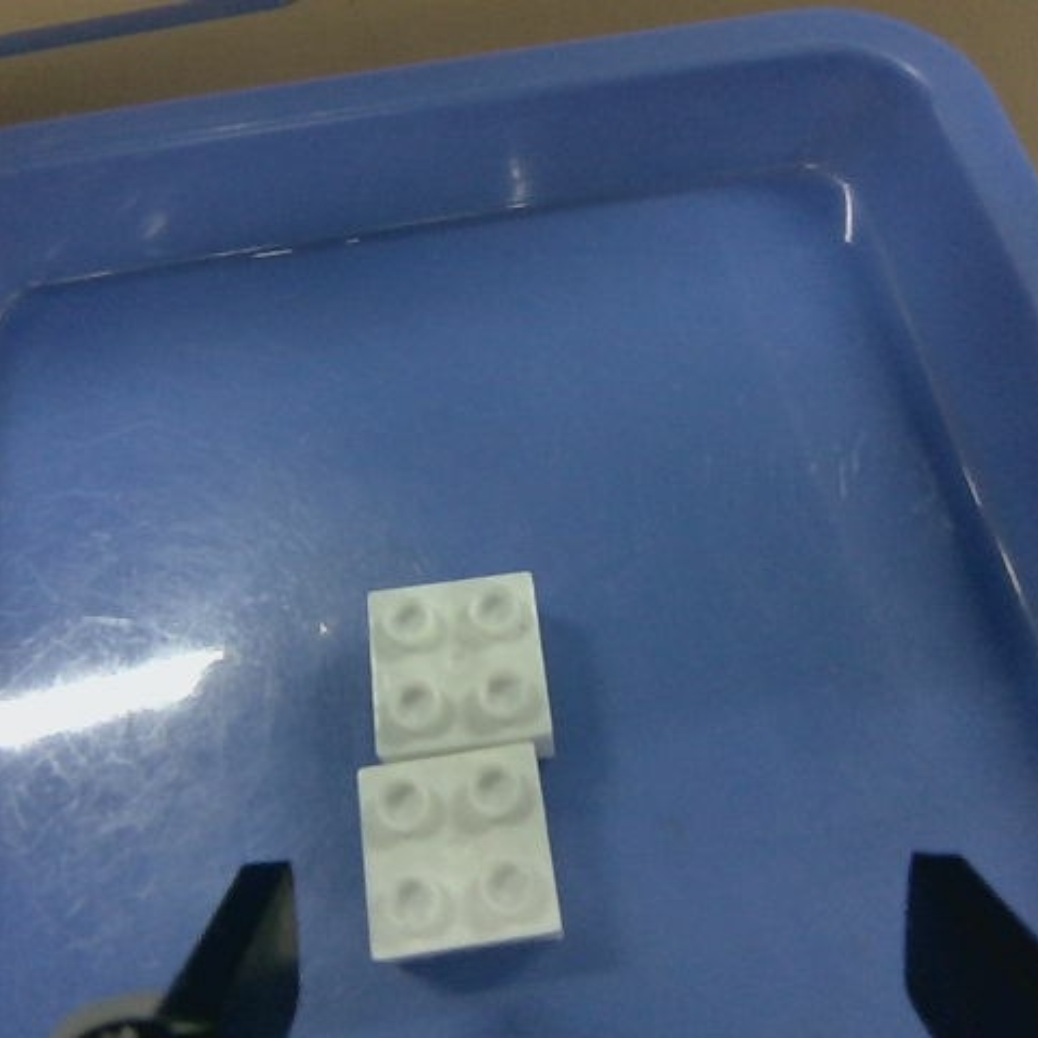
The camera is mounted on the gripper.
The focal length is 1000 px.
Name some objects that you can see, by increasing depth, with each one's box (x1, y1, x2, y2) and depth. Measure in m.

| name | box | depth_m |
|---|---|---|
| white toy brick | [357, 744, 562, 960] | 0.171 |
| white toy brick | [368, 573, 554, 761] | 0.185 |

